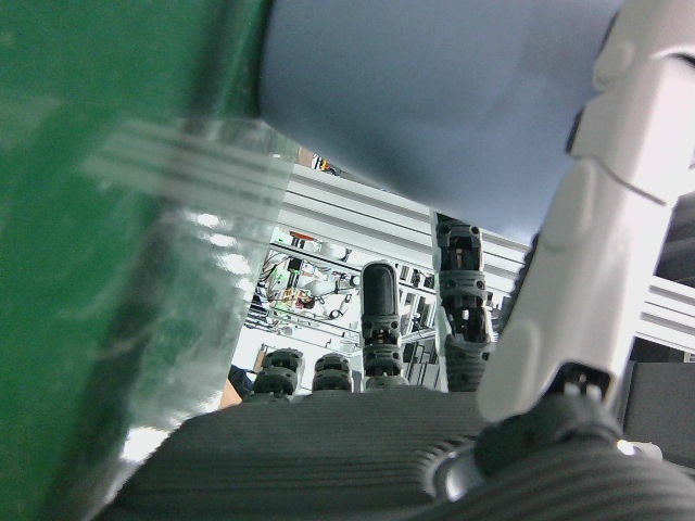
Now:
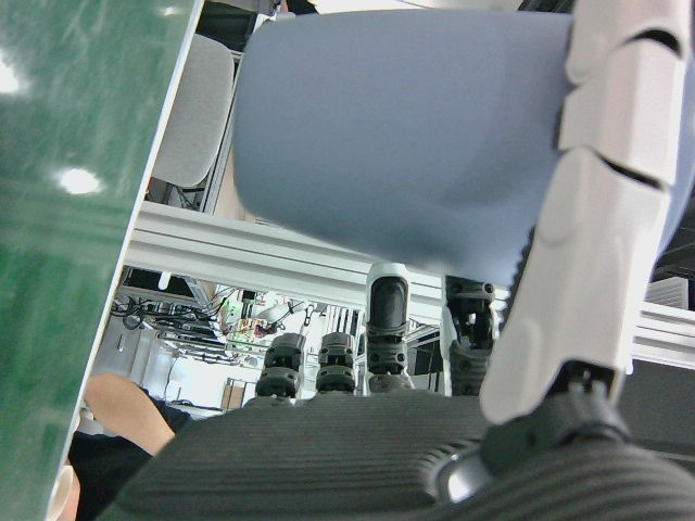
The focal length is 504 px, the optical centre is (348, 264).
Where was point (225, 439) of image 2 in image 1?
on the gripper
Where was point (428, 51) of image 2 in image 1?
out of view
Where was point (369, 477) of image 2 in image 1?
moved
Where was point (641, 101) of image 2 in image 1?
moved
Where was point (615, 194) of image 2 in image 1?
moved
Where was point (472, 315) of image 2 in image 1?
moved
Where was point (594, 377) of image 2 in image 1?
on the gripper
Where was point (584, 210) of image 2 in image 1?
moved
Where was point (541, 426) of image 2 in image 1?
on the gripper
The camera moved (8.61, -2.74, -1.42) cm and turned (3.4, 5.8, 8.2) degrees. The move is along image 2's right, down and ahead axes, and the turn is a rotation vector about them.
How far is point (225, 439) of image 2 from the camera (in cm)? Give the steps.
In image 1: it moves with the camera, so can't triangulate
Estimated depth ≈ 9.3 cm
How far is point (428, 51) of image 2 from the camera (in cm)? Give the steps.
In image 1: out of view, so can't triangulate
Estimated depth ≈ 11.3 cm
